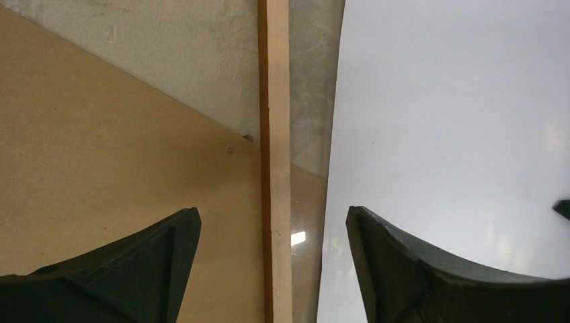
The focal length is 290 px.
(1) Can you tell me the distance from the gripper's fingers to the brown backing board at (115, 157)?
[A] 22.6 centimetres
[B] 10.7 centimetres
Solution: [B] 10.7 centimetres
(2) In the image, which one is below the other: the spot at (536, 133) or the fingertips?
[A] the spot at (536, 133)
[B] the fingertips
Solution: [B] the fingertips
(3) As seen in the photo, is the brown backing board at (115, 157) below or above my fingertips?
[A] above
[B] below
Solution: [A] above
